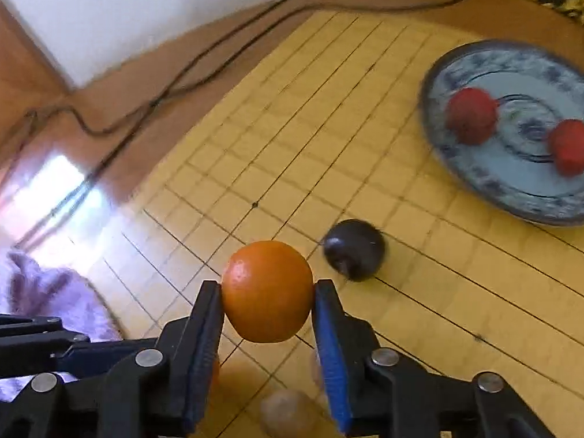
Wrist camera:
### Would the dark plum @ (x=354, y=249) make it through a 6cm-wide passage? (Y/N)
Y.

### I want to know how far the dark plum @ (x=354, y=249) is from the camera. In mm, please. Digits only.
148

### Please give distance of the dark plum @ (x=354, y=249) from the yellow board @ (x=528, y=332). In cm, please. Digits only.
9.5

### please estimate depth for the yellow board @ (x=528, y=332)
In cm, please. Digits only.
12.2

